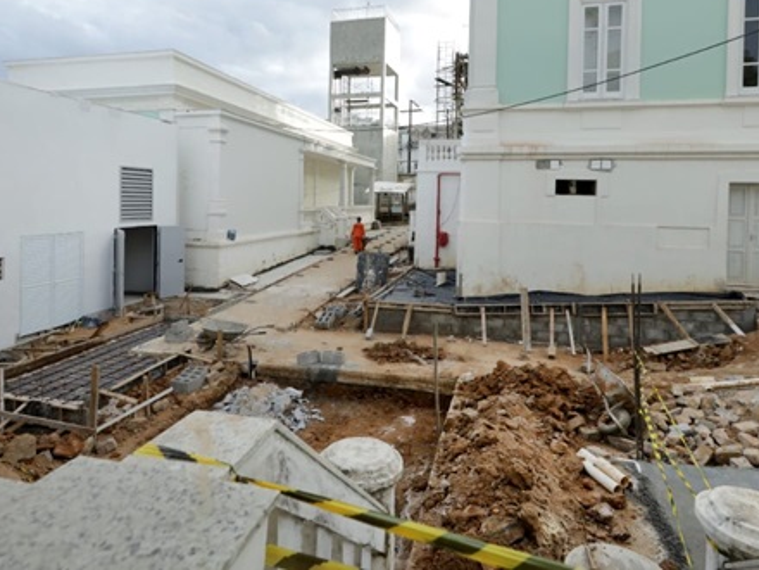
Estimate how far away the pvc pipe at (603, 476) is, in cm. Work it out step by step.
Opposite edges: (582, 462), (616, 489)
Real size ≈ 38.5 cm
Apparent size = √((616 - 582)² + (489 - 462)²) = 43 px
Focal length ≈ 550 px
Depth = focal length · real size / apparent size = 550 · 38.5 / 43 = 492.4 cm
